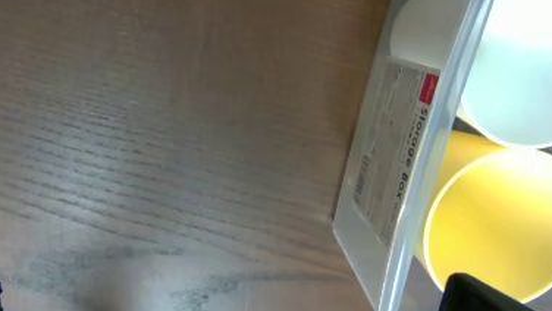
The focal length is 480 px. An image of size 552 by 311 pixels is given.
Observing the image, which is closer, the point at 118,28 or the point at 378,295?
the point at 378,295

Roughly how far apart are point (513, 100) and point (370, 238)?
0.087m

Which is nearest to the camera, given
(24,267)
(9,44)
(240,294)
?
(9,44)

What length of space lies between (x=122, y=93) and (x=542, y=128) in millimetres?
198

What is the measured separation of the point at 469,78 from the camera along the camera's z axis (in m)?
0.202

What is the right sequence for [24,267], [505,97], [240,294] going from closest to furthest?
[505,97] → [24,267] → [240,294]

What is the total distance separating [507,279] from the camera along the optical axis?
24.3 centimetres

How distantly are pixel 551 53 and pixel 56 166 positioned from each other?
0.802 feet

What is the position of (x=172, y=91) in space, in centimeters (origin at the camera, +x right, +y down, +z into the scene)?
(-5.7, -3.5, 25.7)

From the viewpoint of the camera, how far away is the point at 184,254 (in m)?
0.290

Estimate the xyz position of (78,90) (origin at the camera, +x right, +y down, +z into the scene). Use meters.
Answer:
(-0.107, -0.035, 0.245)

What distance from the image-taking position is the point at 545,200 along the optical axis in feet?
0.797

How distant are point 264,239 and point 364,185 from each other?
0.076 metres

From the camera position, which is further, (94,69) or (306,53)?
(306,53)

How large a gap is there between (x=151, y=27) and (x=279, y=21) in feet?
0.227

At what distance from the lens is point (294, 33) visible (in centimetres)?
26.3

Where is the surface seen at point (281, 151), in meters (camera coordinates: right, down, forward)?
(0.002, -0.002, 0.283)

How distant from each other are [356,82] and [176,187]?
12.0cm

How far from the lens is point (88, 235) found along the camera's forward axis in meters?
0.273

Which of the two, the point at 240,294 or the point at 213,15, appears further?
the point at 240,294

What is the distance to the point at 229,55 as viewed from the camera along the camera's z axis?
25.8cm

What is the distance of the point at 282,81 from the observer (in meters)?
0.270

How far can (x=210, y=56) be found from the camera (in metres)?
0.256
